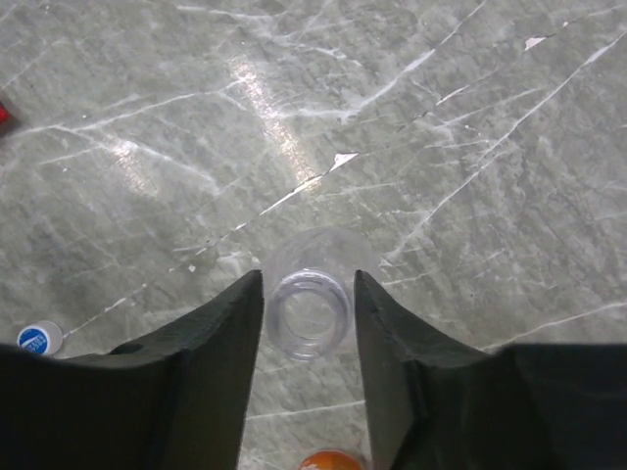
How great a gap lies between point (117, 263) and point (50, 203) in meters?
0.081

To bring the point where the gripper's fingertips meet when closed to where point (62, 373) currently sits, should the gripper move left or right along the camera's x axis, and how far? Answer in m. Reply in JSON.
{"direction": "left", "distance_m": 0.022}

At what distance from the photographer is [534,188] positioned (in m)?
0.334

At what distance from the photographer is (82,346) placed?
338 mm

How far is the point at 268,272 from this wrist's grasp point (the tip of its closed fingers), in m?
0.192

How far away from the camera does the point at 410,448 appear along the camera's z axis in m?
0.062

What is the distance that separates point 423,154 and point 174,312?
0.847ft

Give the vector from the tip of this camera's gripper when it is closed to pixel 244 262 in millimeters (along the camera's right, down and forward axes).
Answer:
(-61, 8, 187)

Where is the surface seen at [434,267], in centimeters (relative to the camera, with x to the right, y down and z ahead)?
(9.9, 3.1, 33.5)

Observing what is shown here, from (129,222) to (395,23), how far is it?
0.291m

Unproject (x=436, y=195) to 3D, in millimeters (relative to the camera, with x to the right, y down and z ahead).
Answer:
(101, -33, 335)

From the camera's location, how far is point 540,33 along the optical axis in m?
0.333

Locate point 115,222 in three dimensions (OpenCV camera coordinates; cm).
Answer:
(-18.1, -0.9, 33.7)

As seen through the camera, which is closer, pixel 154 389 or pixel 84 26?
pixel 154 389

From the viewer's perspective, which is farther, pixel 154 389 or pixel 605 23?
pixel 605 23

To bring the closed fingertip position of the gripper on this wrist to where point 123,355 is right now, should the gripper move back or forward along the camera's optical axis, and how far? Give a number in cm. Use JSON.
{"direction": "back", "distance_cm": 7.9}

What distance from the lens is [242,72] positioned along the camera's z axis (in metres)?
0.336

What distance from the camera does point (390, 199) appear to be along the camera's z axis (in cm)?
33.5

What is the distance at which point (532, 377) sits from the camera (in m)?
0.032

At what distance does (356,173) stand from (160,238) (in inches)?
7.11

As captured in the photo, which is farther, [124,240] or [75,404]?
[124,240]

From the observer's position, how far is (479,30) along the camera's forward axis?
0.334m

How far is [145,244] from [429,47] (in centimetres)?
30.3

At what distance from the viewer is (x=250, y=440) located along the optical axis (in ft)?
1.105
